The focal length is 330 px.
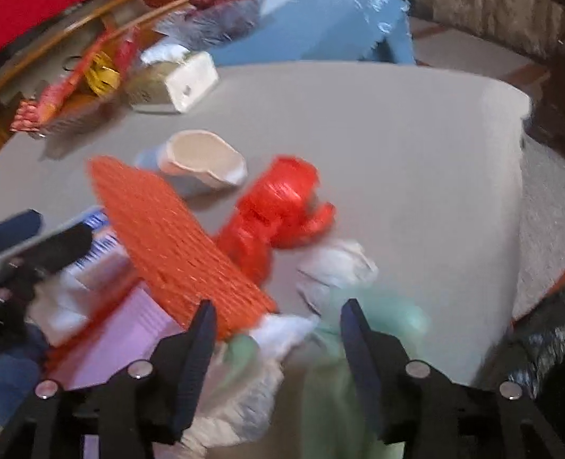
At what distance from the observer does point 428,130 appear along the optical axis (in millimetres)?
255

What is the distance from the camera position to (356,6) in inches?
23.97

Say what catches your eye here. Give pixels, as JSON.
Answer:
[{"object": "blurred pale green glove", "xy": [347, 391]}]

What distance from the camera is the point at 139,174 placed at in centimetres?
18.2

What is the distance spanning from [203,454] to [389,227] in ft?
0.59

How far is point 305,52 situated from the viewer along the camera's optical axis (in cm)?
44.9

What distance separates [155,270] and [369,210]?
0.470 feet

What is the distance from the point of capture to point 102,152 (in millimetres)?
402

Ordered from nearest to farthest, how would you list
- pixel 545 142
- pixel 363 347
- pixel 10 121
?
pixel 363 347, pixel 545 142, pixel 10 121

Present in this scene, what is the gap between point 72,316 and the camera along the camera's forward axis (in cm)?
14.5

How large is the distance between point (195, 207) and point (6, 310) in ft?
0.64

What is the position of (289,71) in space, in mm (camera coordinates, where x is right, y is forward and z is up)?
(9, 390, 206)

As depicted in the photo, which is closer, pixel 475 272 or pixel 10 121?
pixel 475 272

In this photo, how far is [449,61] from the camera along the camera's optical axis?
50.65 inches

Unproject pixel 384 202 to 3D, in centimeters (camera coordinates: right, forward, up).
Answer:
(7.1, 22.0, 1.9)

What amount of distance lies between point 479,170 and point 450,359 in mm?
147

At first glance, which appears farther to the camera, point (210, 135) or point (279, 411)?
point (210, 135)

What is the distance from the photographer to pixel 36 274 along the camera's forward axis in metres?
0.11
